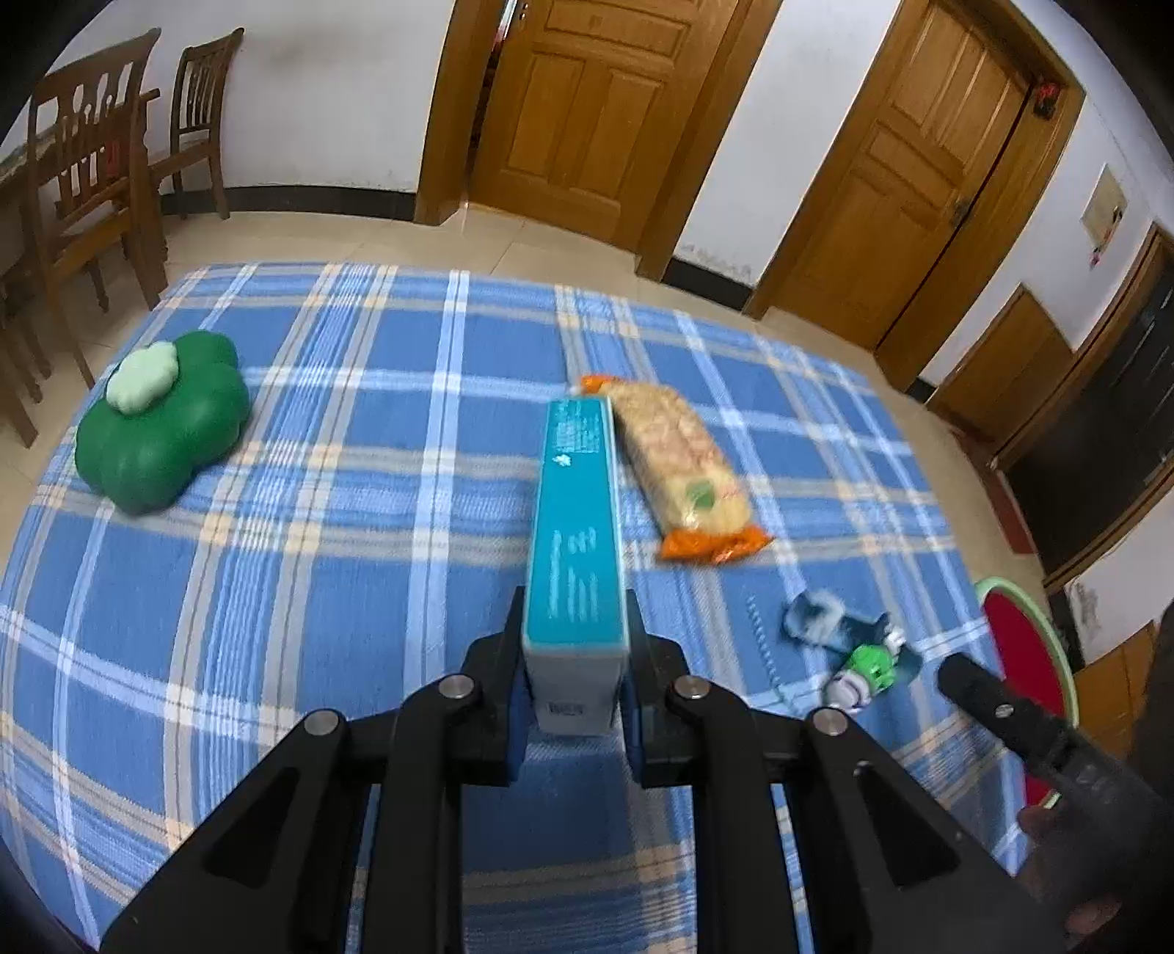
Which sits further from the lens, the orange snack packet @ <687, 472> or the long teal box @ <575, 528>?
The orange snack packet
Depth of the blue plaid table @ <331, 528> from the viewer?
Around 0.143 meters
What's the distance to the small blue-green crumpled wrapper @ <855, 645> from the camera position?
Around 0.159 meters
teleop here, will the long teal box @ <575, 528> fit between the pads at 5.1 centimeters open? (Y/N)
Y
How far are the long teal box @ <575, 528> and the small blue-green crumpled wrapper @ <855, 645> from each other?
Around 0.143 meters
